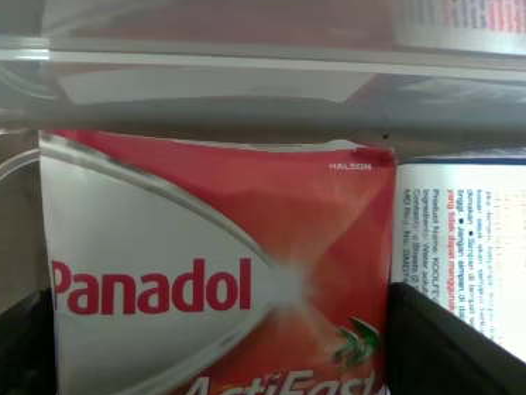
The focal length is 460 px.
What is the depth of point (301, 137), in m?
0.126
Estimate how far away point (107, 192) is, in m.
0.080
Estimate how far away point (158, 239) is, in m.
0.081
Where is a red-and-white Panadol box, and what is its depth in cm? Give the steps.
Position in the image: (219, 239)
Opposite edges: (50, 265), (388, 265)
Size in the image = 388 − 50 = 338 px
Actual size ≈ 6.2 cm
Distance from the camera = focal length × actual size / size in the image = 460 × 6.2 / 338 = 8.4 cm
